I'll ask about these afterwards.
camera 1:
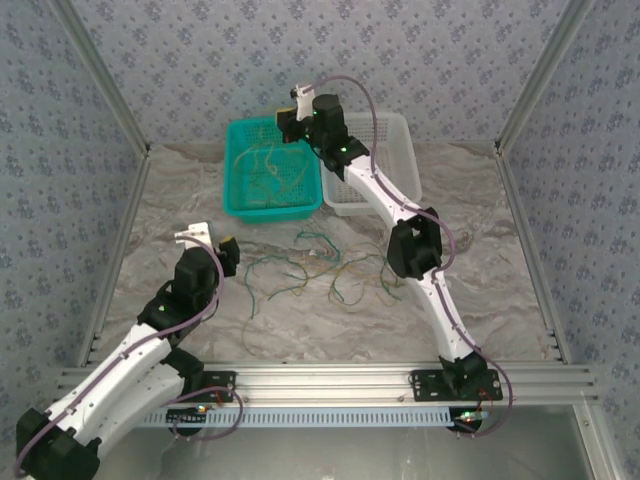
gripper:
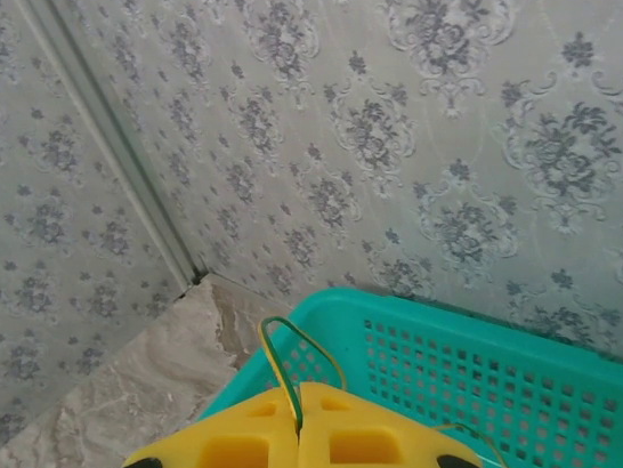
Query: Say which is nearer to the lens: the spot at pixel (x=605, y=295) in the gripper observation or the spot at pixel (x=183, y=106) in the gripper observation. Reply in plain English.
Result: That's the spot at pixel (x=605, y=295) in the gripper observation.
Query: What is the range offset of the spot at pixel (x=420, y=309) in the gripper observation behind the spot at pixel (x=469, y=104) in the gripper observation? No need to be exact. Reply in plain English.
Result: by 87 mm
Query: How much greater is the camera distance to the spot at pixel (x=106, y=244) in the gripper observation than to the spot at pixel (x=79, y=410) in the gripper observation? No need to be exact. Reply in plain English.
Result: 94 mm behind.
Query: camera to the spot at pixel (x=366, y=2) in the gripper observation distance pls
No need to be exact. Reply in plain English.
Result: The camera is 239 mm from the spot at pixel (x=366, y=2) in the gripper observation.
